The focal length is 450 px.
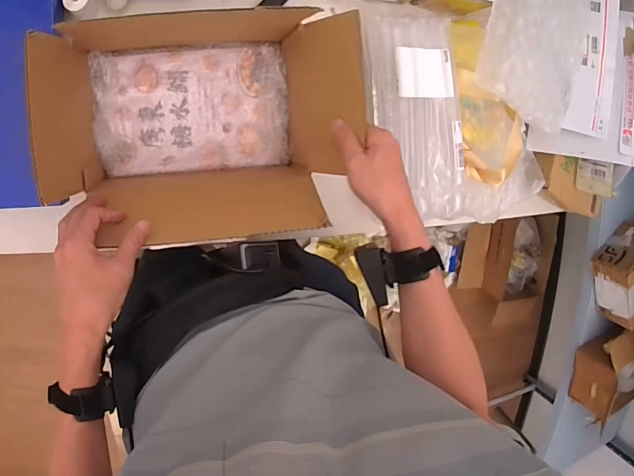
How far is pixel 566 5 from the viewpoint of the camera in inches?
23.53

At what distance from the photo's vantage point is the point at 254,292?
473 mm

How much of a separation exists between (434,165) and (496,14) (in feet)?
0.835

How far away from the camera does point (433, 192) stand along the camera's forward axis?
0.688 m

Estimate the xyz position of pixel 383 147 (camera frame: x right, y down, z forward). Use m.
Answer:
(0.074, -0.097, 0.475)

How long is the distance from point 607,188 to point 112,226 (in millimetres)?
817

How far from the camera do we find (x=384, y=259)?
48.5 centimetres

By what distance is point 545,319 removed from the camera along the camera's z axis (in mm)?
1848

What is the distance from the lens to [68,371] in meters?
0.372

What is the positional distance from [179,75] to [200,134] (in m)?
0.096

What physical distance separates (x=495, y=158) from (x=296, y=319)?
0.502 meters

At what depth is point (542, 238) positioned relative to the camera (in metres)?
1.637

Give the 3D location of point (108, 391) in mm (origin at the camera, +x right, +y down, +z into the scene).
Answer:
(-207, 164, 401)

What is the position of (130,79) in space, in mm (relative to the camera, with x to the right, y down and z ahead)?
(-271, -233, 581)

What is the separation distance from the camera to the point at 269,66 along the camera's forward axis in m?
0.630

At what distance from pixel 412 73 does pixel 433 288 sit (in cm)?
33.9

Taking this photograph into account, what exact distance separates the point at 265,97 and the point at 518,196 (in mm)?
506

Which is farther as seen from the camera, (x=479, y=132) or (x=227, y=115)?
(x=479, y=132)

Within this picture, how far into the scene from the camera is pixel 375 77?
0.649 metres
